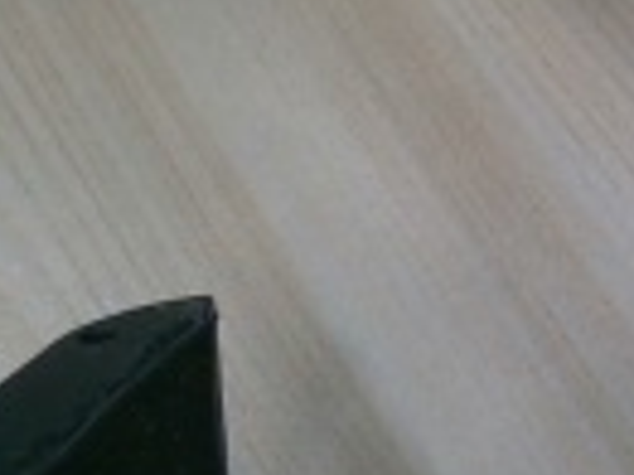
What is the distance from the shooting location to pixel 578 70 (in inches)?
5.17

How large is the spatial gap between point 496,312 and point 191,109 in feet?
0.161

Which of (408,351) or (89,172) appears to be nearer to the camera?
(408,351)

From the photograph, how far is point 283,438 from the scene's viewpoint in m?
0.118

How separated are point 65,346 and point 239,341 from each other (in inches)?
1.85

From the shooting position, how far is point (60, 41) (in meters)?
0.152

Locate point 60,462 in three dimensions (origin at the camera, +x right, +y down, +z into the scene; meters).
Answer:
(-0.014, 0.013, 0.065)

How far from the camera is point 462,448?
11.2 centimetres

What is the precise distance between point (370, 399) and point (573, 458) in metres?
0.023

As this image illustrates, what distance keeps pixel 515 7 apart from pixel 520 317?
0.147 feet

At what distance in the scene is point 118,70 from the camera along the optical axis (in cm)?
14.7

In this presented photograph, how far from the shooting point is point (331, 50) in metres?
0.142

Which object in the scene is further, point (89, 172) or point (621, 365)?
point (89, 172)

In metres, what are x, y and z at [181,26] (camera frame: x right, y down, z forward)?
(-0.017, -0.028, 0.149)

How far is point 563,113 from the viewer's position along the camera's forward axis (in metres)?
0.129

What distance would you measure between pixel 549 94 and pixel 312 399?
48 millimetres

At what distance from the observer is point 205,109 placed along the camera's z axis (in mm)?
141

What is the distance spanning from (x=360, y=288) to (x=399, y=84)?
29mm

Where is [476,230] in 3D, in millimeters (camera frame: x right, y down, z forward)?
(19, -1, 124)

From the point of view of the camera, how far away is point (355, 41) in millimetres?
141
